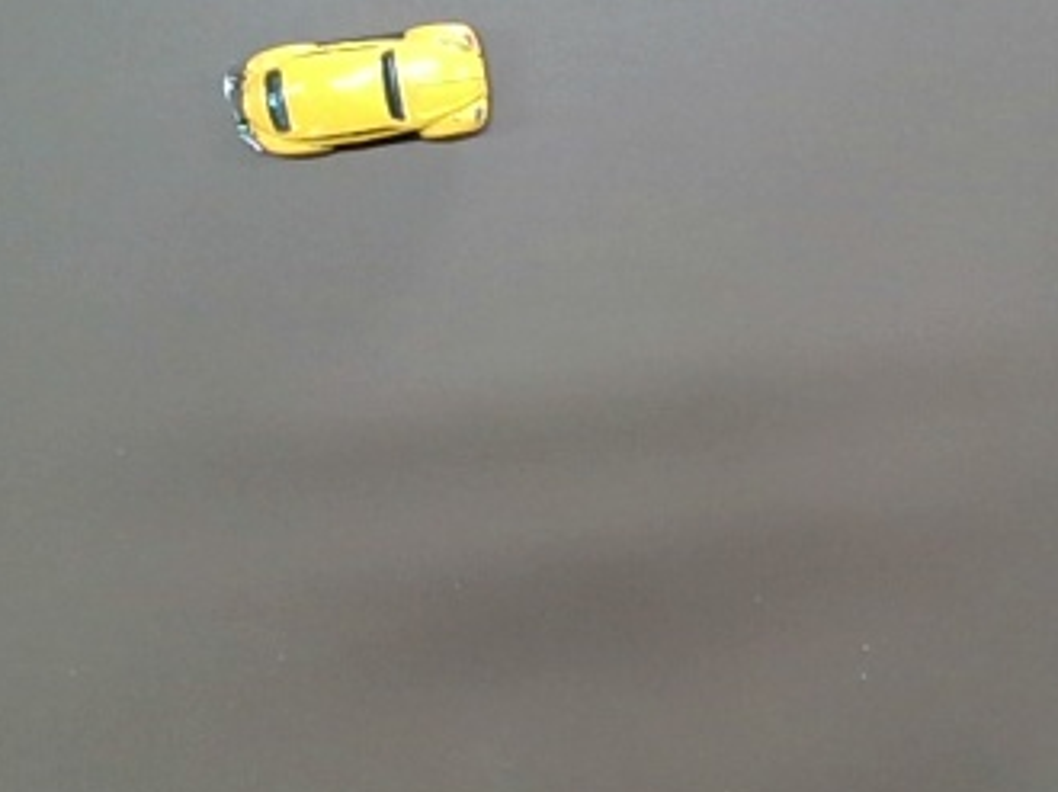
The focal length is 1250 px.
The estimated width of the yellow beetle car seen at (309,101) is 43 mm.
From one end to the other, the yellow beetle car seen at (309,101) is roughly 112 mm.
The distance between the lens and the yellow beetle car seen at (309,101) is 523 mm.
